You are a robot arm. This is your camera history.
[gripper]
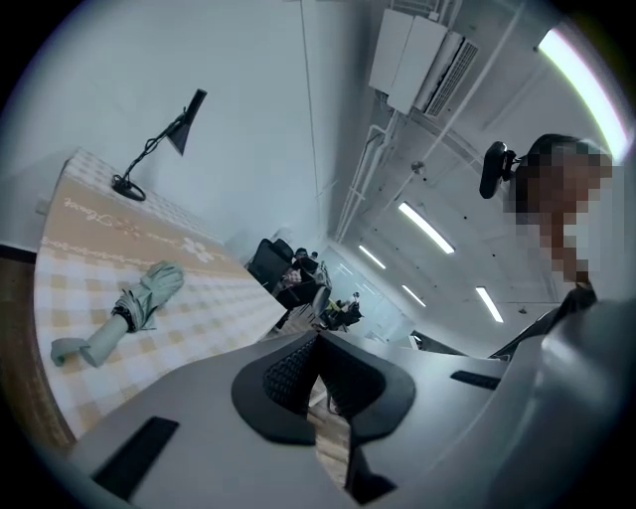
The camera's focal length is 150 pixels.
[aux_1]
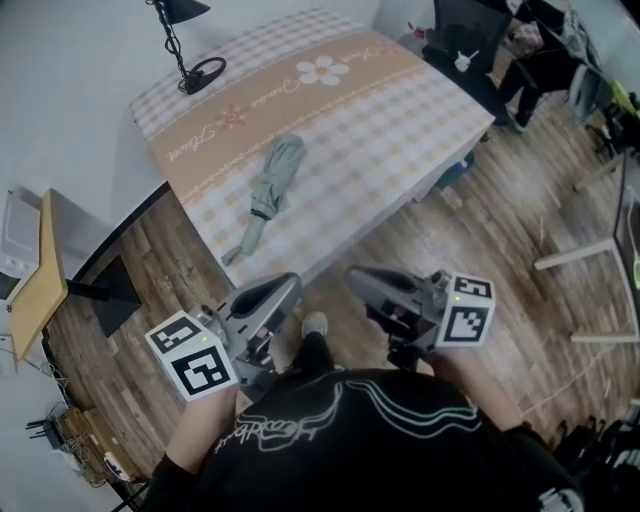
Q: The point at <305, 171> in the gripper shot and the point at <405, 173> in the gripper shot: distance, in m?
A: 2.09 m.
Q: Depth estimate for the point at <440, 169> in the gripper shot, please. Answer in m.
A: 1.86 m.
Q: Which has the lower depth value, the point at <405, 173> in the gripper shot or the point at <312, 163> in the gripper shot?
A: The point at <312, 163> in the gripper shot.
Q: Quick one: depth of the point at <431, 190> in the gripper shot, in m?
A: 2.29 m.
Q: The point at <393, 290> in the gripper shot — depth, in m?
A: 5.24 m.
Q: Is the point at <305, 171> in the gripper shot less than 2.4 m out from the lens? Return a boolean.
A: True
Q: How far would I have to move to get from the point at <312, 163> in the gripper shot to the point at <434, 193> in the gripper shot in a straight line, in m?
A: 2.31 m.
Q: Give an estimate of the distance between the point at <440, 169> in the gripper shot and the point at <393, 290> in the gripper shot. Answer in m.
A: 4.43 m.
